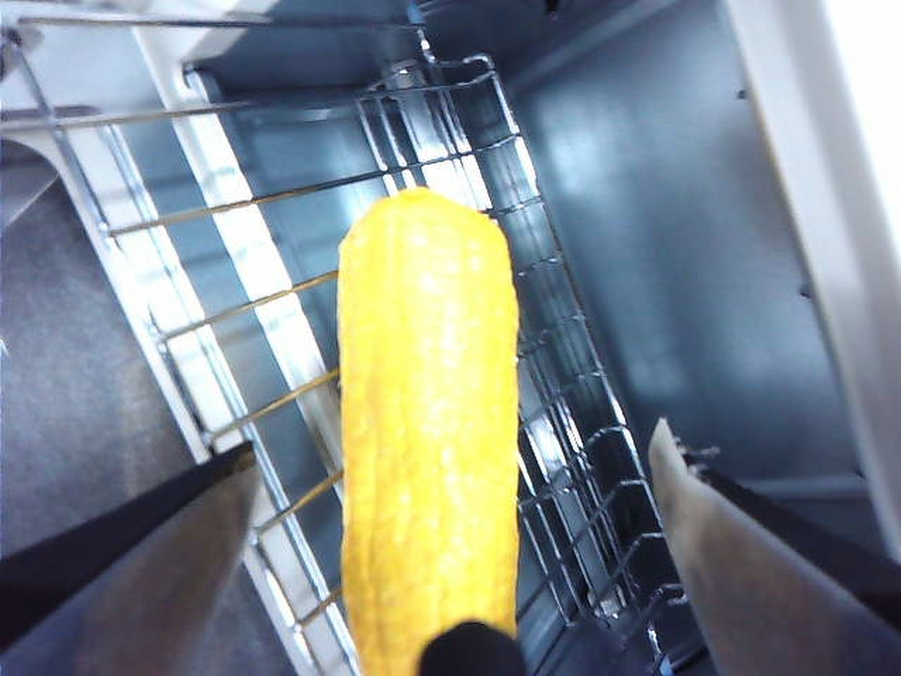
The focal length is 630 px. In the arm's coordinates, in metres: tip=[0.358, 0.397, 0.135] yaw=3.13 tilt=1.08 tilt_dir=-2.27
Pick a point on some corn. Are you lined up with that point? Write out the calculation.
Corn: pixel (427, 437)
Where the gripper would land if lowered vertically: (461, 458)
Gap right in the picture ~ -0.019 m
Gap up in the picture ~ 0.000 m
Picture right, in the arm's axes = (cos(yaw), sin(yaw)) = (cos(3.13), sin(3.13)) = (-1.000, 0.012)
Picture up, in the arm's axes = (-sin(yaw), cos(yaw)) = (-0.012, -1.000)
Move = gap right * picture right + gap up * picture up = -0.019 * (-1.000, 0.012) + 0.000 * (-0.012, -1.000) = (0.019, 0.000) m
New position = tip + move = (0.358, 0.397) + (0.019, 0.000) = (0.377, 0.397) m
Length of the move = sqrt(0.019**2 + 0.000**2) = 0.019 m
Lined up (within 0.02 m)? 0.019 < 0.02, so yes
